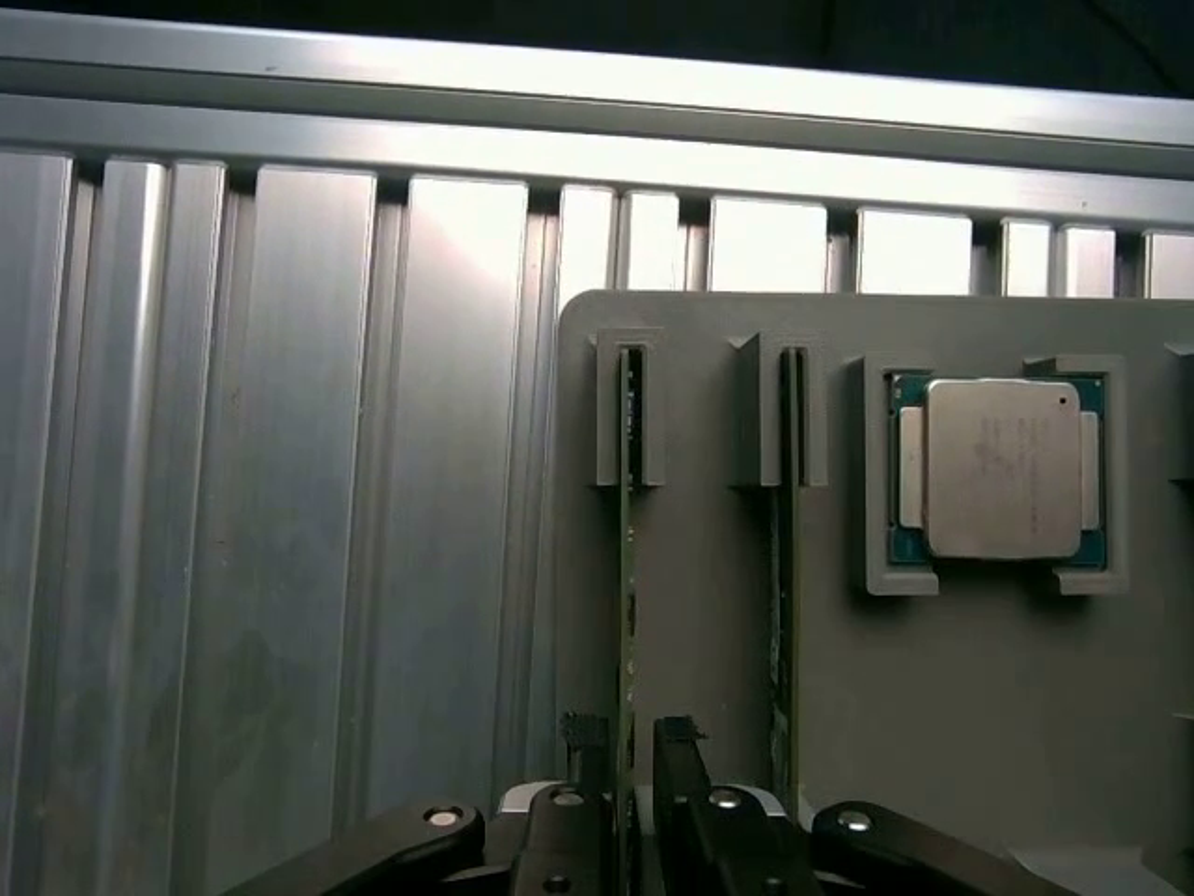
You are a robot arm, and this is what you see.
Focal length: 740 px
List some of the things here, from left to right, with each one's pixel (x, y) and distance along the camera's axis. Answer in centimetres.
gray plastic tray: [987, 710], 18.4 cm
silver CPU processor: [1000, 462], 17.2 cm

